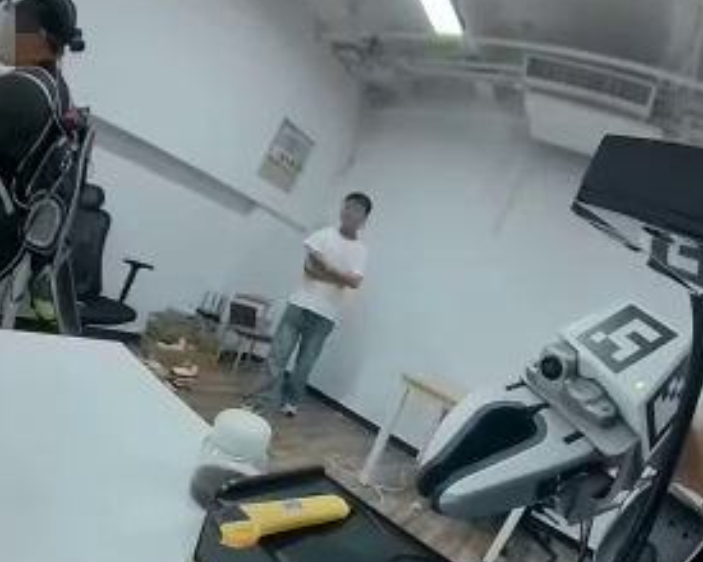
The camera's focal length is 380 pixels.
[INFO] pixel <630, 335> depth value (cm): 20.8
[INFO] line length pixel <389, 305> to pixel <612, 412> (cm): 291.3
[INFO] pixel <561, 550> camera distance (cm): 176.1
